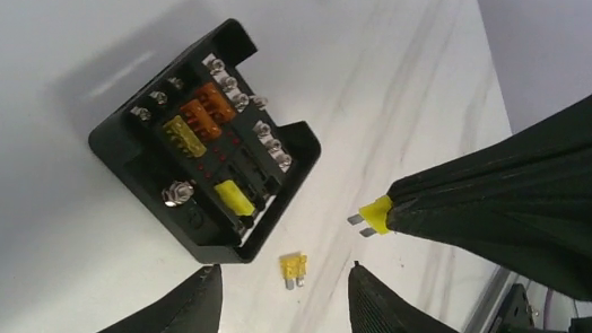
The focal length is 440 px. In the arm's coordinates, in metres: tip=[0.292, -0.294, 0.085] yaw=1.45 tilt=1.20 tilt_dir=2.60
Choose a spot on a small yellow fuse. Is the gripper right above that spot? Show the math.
Small yellow fuse: pixel (293, 263)
Spot straight below the gripper: (153, 273)
Gap right in the image ~ 0.089 m
Gap up in the image ~ 0.007 m
Image right, in the arm's axes = (cos(yaw), sin(yaw)) = (cos(1.45), sin(1.45)) = (0.121, 0.993)
Image up, in the arm's axes = (-sin(yaw), cos(yaw)) = (-0.993, 0.121)
Move = gap right * image right + gap up * image up = 0.089 * (0.121, 0.993) + 0.007 * (-0.993, 0.121) = (0.004, 0.089) m
Target = tip + move = (0.292, -0.294) + (0.004, 0.089) = (0.296, -0.205) m
Length of the move = sqrt(0.004**2 + 0.089**2) = 0.089 m
Lined up (within 0.02 m)? 0.089 >= 0.02, so no
